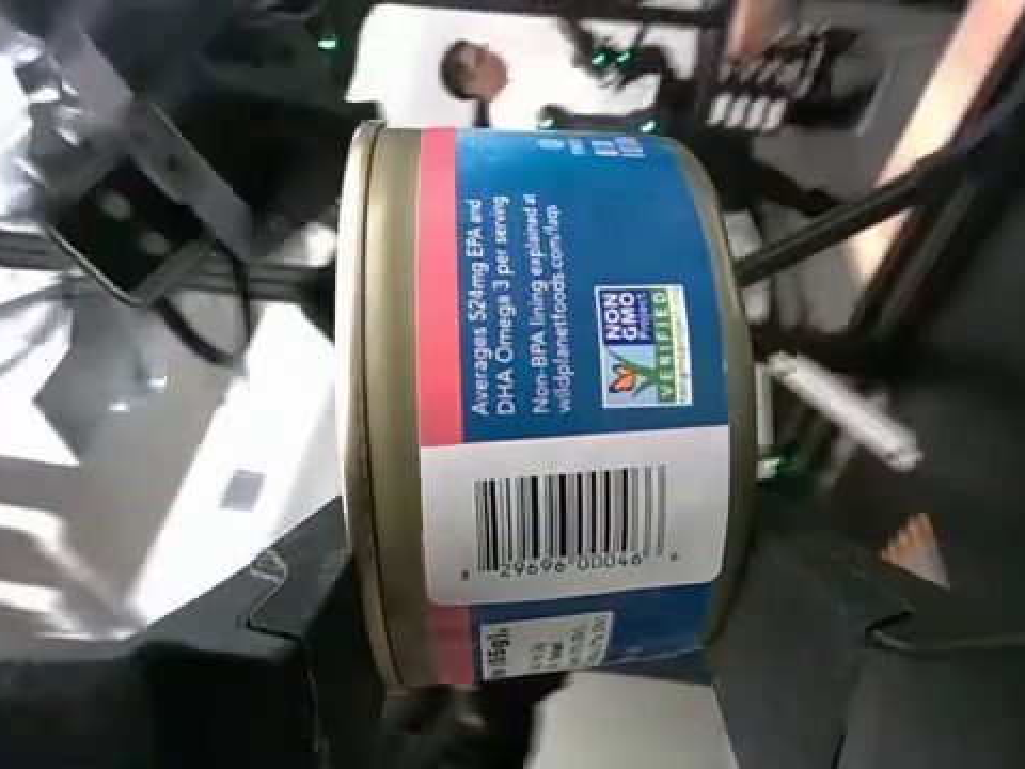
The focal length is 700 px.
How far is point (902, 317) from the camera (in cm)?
62.8
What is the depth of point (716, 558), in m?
0.081
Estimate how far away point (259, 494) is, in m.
2.267
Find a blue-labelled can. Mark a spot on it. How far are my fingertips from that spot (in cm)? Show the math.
Where the fingertips would meet: at (553, 498), depth ≈ 10.9 cm
Blue-labelled can: at (547, 372), depth ≈ 7.6 cm
Ahead = object depth − fingertip depth = 7.6 − 10.9 = -3.3 cm
Right of the fingertips ≈ -0.4 cm
Down from the fingertips ≈ -1.9 cm
Total distance = √(ahead² + right² + down²) = √((-3.3)² + (-0.4)² + (-1.9)²) = 3.8 cm
